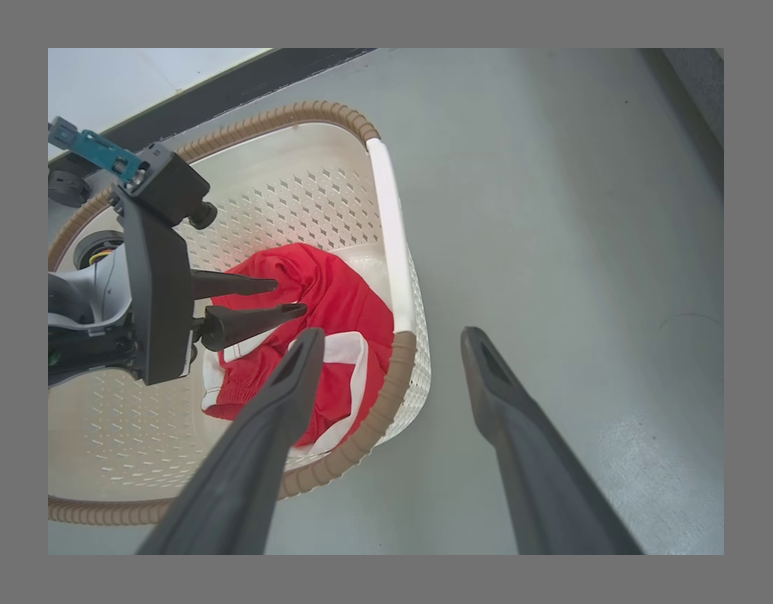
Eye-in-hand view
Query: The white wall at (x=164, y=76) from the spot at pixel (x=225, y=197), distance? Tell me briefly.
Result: About 13.2 in apart.
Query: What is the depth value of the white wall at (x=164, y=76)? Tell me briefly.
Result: About 19.5 in from the camera.
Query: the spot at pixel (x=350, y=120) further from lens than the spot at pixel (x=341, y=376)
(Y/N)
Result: N
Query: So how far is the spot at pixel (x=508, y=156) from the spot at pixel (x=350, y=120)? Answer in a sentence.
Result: It's about 7.5 in.
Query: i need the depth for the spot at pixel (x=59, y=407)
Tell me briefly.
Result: Roughly 10.3 in.
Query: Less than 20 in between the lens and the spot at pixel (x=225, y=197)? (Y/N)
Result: Y
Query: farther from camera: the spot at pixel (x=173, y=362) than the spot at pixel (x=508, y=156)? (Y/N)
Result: N
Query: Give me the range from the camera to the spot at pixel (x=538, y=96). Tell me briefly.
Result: Depth: 13.8 in.
